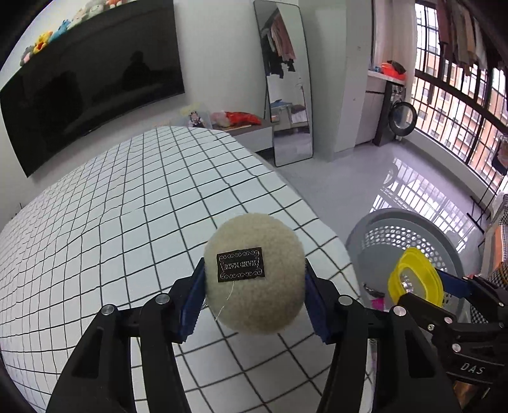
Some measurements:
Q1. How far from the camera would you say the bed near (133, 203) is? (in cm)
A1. About 29.4 cm

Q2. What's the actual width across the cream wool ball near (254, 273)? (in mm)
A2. About 54 mm

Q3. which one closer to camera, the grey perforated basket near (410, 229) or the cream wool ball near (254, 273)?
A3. The cream wool ball

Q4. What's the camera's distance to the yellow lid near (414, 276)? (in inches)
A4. About 5.7 in

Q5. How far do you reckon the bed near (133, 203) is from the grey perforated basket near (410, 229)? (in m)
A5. About 0.527 m

